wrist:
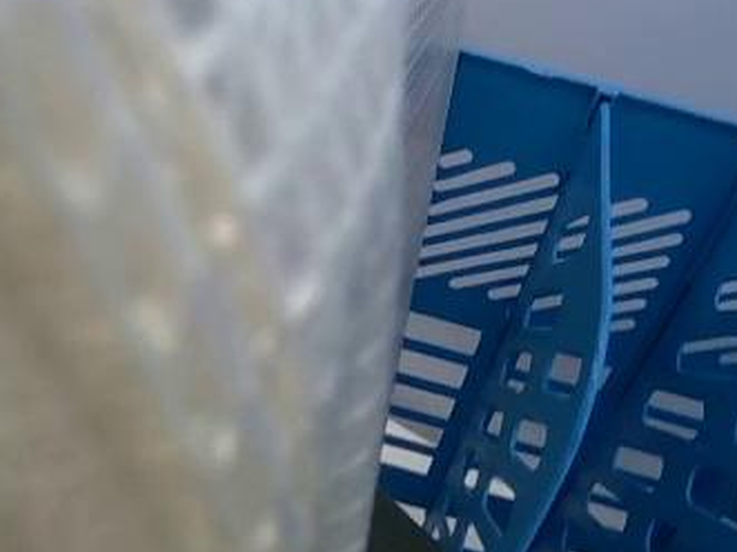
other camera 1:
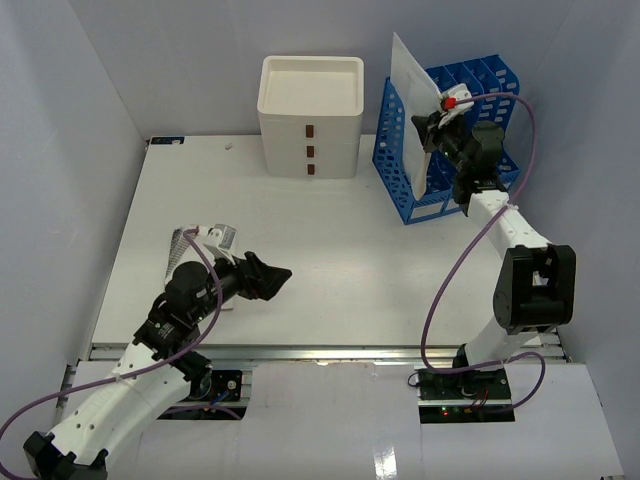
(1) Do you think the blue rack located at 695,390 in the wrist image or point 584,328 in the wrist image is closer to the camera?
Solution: Point 584,328 in the wrist image.
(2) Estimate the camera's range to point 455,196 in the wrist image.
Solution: ~12.0 inches.
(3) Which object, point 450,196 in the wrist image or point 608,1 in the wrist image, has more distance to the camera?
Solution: Point 608,1 in the wrist image.
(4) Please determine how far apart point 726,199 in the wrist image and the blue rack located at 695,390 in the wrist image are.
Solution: ~2.4 inches.
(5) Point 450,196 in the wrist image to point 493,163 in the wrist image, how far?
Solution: ~0.8 inches.
